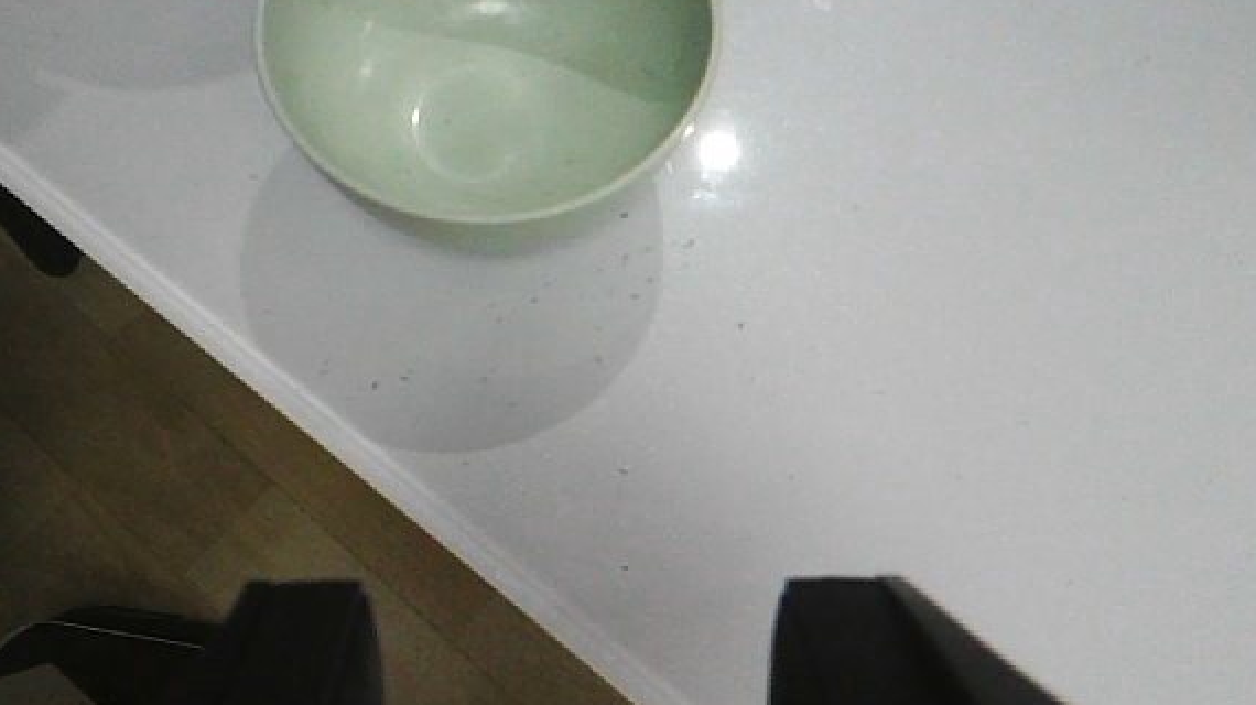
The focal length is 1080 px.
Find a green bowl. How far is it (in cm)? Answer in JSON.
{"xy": [485, 36], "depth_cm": 37.4}
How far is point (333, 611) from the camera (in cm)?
10.1
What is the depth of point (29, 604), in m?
1.11
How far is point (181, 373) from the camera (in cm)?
119.8
